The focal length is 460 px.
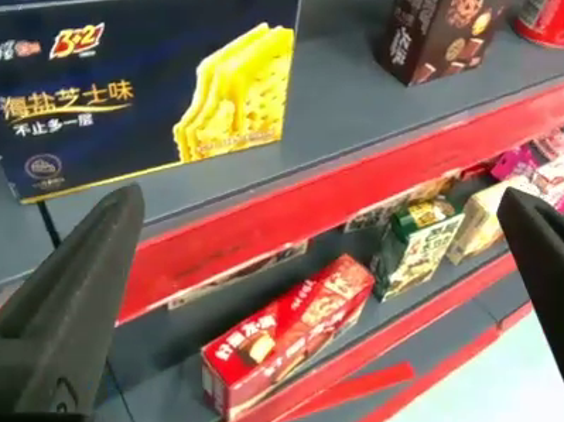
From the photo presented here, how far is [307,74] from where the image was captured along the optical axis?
0.354 m

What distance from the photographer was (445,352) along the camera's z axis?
1.012m

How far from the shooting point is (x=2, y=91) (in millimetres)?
200

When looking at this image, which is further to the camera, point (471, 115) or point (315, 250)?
point (315, 250)

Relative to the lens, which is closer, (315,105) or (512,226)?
(512,226)

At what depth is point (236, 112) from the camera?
26.6 centimetres

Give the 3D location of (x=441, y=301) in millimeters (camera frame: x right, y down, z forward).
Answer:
(248, 141, 716)

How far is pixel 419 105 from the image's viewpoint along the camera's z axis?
343 millimetres

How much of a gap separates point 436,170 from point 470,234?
40.2 centimetres

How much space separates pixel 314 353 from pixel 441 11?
0.437 m

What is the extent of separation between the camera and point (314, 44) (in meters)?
0.384

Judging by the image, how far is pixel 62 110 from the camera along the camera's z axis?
0.218 m

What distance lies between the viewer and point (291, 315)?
54.3 cm

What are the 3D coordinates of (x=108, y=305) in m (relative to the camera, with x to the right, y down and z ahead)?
(-0.036, 0.020, 0.098)

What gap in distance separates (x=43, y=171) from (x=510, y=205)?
0.215 m

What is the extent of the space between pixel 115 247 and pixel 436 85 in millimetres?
324

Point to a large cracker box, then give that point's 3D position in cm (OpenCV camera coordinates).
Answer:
(125, 88), at (-7.5, -5.9, 22.5)

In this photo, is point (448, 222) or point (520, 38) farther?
point (448, 222)
